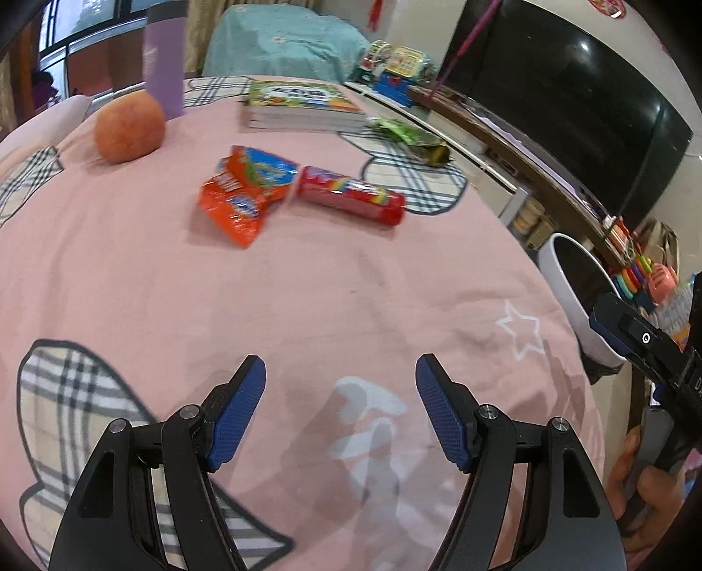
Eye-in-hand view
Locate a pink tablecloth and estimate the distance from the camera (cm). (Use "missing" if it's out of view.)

x=307, y=299, 16.5 centimetres

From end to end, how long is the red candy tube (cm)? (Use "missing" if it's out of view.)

8.8

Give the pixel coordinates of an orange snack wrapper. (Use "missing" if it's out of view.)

x=241, y=198

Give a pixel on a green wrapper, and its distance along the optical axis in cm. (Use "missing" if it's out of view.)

x=408, y=136, 32.2 centimetres

